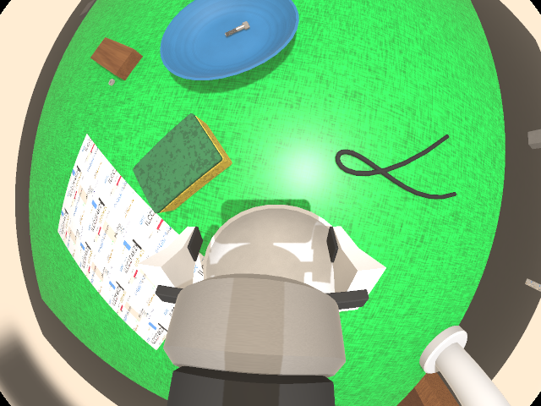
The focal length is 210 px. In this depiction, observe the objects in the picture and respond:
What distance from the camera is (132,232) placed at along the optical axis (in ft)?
0.718

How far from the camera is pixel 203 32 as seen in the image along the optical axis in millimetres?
188

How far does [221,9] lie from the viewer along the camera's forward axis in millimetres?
178

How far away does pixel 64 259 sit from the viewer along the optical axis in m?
0.247

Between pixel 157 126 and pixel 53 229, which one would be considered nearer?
pixel 157 126

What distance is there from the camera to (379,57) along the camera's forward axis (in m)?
0.175

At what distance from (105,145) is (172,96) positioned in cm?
12.6

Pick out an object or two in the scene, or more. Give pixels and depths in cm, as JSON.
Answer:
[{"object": "sponge", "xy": [180, 164], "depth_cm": 16.8}, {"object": "block", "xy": [117, 57], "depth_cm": 18.4}, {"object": "bowl", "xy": [273, 246], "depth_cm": 19.8}, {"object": "bolt", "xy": [238, 29], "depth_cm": 17.8}]

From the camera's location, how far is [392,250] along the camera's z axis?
190mm

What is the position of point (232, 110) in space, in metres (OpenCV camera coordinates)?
(-0.040, -0.096, 0.196)

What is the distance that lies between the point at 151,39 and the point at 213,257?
32.0 cm

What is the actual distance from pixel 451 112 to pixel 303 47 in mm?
202

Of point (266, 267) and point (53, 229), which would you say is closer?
point (266, 267)

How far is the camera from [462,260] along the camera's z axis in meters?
0.179

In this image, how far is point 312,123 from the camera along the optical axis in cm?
18.9

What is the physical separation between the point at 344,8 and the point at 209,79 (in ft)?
0.685

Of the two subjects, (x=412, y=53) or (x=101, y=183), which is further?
(x=101, y=183)

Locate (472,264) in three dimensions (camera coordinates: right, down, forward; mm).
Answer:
(283, 86, 177)
